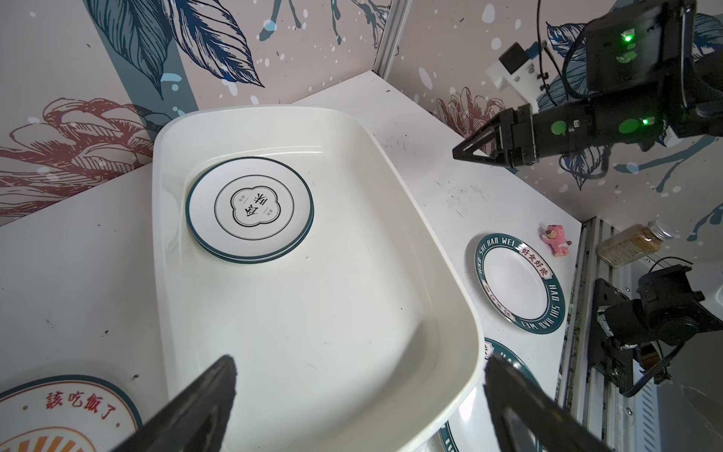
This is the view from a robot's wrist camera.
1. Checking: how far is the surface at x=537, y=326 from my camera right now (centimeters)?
43.7 cm
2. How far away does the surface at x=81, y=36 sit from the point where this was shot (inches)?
11.5 in
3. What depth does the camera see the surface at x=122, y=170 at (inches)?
15.8 in
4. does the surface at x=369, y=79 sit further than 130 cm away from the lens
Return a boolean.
False
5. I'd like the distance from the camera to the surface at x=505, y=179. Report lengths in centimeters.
65.5 cm
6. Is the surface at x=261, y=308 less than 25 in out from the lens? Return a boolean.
True
